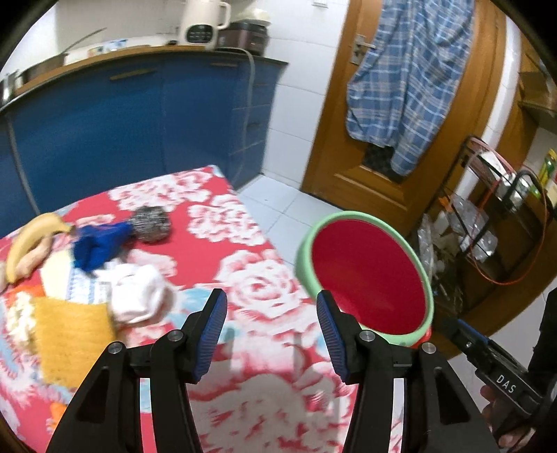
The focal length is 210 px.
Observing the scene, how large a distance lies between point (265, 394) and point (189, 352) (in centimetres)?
12.0

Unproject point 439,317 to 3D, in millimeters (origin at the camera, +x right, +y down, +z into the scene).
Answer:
(592, 283, 561)

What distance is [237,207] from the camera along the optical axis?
1.009ft

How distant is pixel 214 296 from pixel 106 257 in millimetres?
146

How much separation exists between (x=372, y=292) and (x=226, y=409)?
0.399 metres

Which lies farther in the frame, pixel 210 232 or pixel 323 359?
pixel 210 232

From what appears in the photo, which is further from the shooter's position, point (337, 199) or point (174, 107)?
point (337, 199)

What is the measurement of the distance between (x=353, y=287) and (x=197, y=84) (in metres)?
0.795

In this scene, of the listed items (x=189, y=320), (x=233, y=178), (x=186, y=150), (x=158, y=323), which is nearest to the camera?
(x=189, y=320)

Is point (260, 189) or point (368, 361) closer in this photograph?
point (368, 361)

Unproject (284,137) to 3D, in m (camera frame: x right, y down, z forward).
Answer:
(0.063, -0.617, 1.211)

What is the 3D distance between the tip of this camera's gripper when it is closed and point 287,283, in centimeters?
10.3

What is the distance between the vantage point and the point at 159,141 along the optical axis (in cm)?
58.1

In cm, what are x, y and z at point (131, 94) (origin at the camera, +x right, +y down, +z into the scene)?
(-38.7, -39.1, 38.9)

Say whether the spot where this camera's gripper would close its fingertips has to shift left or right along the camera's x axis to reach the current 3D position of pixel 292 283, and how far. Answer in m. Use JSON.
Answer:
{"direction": "right", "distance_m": 0.021}

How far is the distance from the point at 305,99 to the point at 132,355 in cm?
127.1

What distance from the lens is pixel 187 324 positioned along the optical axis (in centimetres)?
8.3

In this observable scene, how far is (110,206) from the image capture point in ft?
0.866

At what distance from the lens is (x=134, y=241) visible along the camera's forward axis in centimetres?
23.1

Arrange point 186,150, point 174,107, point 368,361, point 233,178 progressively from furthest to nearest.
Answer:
point 233,178
point 186,150
point 174,107
point 368,361

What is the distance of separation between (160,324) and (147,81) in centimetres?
62.6

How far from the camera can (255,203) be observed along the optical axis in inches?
47.73

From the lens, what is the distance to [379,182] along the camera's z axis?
1084 mm

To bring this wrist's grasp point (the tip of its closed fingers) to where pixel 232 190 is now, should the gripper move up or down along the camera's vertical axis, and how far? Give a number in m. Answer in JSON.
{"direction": "up", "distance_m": 0.111}

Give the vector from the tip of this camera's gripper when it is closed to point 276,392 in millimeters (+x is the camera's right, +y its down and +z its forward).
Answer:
(3, 96, 18)

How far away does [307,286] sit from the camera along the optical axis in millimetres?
258

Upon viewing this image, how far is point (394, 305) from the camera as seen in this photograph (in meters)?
0.369
